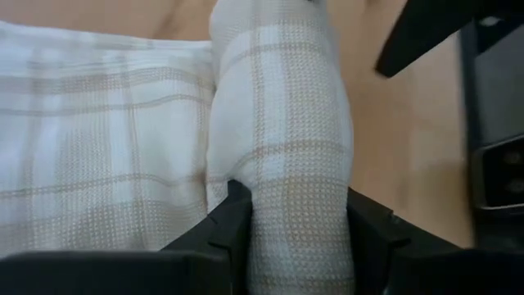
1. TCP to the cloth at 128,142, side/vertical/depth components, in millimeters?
left 80, then up 13, then forward 31
